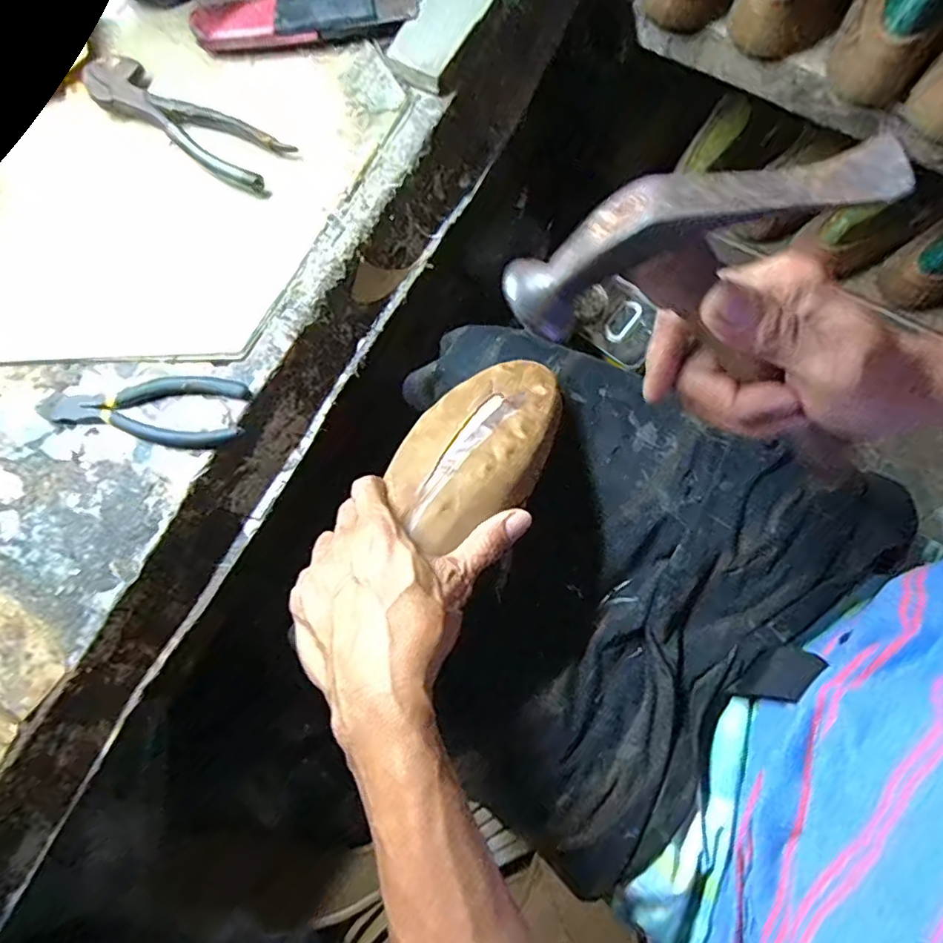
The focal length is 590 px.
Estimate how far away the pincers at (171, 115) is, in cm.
46.0
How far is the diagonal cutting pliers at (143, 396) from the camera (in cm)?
41.9
